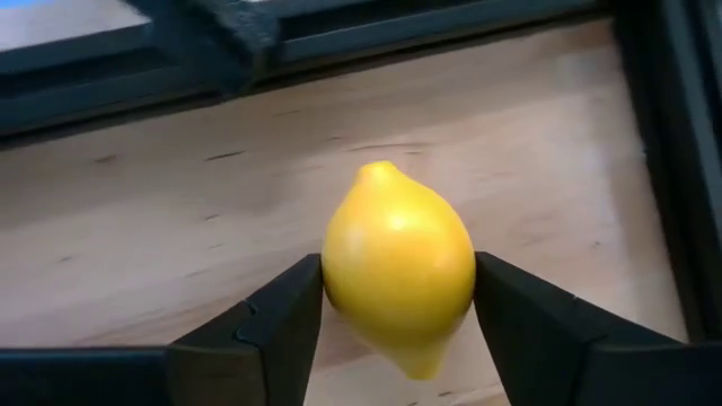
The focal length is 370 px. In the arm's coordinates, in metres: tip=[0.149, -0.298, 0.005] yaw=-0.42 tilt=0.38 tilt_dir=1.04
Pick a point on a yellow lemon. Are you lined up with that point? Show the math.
Yellow lemon: pixel (398, 262)
Spot straight below the gripper: (403, 264)
Error right in the picture ≈ -0.004 m
Error up in the picture ≈ 0.005 m
Picture right, in the arm's axes = (cos(yaw), sin(yaw)) = (cos(-0.42), sin(-0.42)) = (0.913, -0.408)
Picture up, in the arm's axes = (-sin(yaw), cos(yaw)) = (0.408, 0.913)
Move = error right * picture right + error up * picture up = -0.004 * (0.913, -0.408) + 0.005 * (0.408, 0.913) = (-0.002, 0.006) m
Target = tip + move = (0.149, -0.298) + (-0.002, 0.006) = (0.147, -0.292) m
Length of the move = sqrt((-0.002)^2 + 0.006^2) = 0.006 m
Lined up (within 0.02 m)? 0.006 < 0.02, so yes
